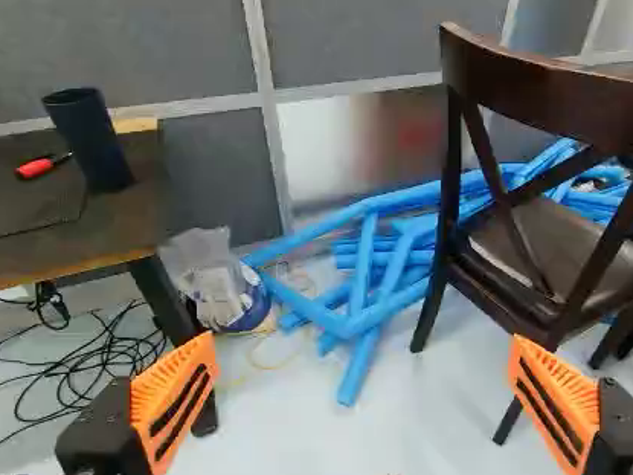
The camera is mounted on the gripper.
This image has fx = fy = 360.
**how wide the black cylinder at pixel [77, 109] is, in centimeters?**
I'd put it at 8.0 centimeters.

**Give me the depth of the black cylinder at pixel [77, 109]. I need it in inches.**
Depth: 23.7 inches.

